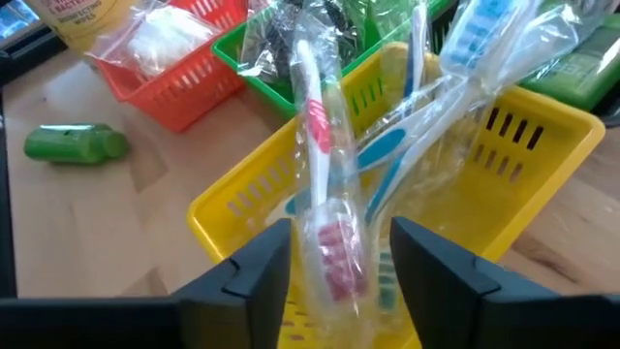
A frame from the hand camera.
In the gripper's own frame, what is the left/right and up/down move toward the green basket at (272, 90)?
1.5 inches left, 1.4 inches up
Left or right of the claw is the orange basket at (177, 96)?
left
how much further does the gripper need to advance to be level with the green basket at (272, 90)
3.9 inches
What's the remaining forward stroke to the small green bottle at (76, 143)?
6.5 inches
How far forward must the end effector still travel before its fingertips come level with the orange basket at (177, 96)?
6.3 inches
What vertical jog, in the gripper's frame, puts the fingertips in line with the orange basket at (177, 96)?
1.0 inches up
